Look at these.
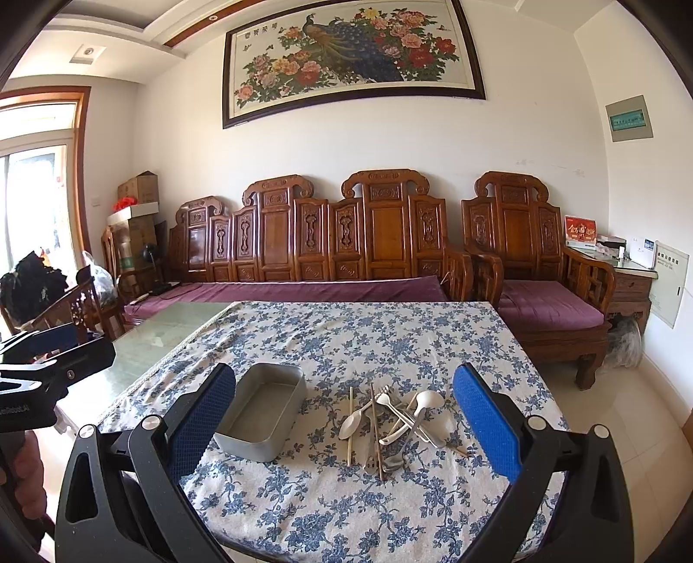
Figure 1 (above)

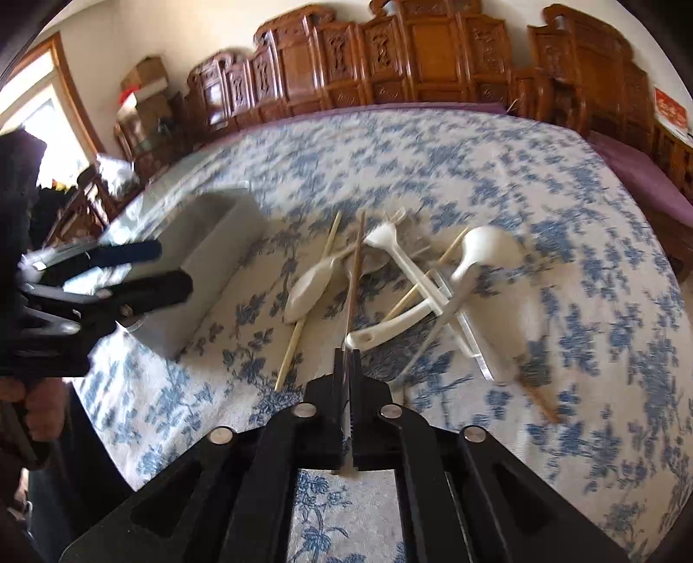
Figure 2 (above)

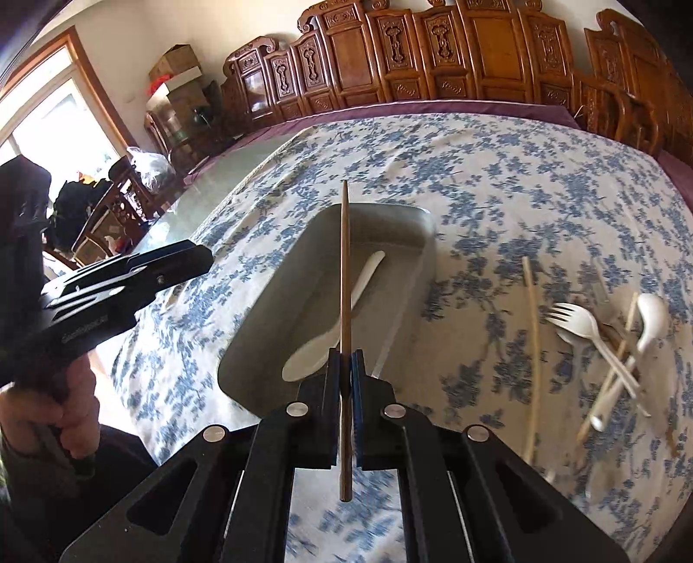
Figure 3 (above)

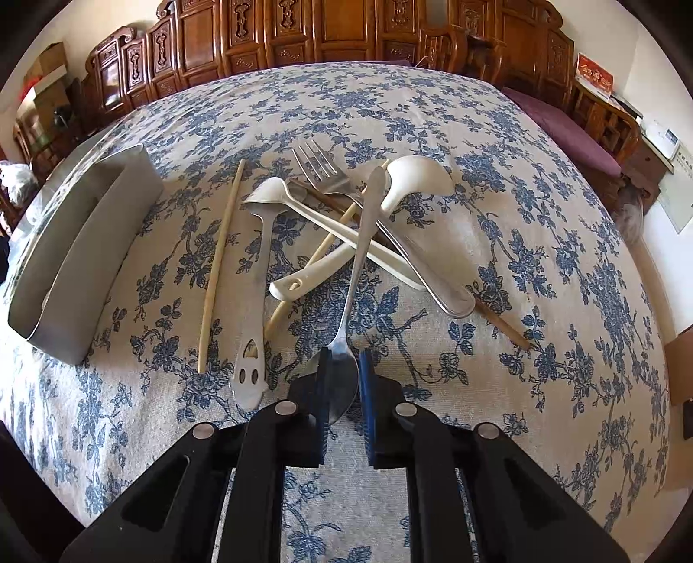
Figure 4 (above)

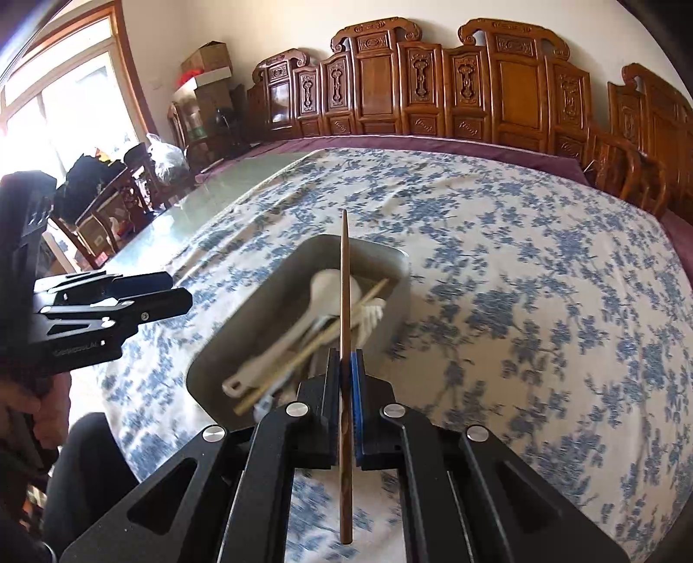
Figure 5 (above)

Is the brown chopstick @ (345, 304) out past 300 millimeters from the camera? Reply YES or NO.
NO
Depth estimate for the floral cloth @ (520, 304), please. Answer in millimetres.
233
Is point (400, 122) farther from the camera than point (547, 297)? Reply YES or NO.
YES
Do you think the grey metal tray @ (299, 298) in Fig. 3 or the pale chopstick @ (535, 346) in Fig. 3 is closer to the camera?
pale chopstick
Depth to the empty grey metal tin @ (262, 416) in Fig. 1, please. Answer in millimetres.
452
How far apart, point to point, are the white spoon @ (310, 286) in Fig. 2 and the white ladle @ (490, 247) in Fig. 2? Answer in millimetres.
140
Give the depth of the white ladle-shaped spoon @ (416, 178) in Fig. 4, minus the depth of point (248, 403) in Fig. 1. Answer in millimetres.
-320
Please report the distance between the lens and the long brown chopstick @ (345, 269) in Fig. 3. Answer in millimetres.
150
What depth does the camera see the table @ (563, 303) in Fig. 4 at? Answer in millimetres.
142
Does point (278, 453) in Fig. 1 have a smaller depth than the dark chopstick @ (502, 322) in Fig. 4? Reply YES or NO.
NO
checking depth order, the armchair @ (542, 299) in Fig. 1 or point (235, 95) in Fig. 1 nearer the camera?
armchair @ (542, 299) in Fig. 1
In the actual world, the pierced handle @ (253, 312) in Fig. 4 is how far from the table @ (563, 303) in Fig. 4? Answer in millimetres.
206
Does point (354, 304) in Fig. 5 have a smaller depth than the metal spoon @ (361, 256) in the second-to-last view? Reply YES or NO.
NO
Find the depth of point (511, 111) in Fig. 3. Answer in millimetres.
673
